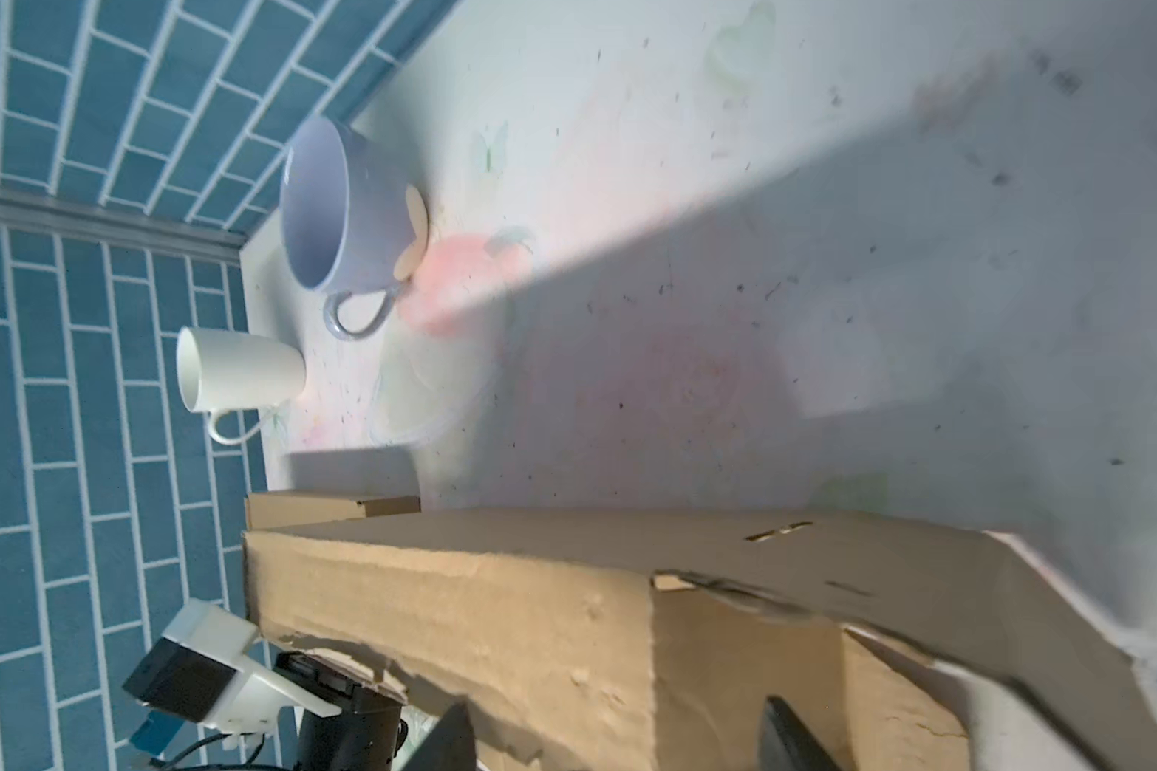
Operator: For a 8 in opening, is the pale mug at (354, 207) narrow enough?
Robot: yes
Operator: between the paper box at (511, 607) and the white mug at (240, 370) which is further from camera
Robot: Looks like the white mug.
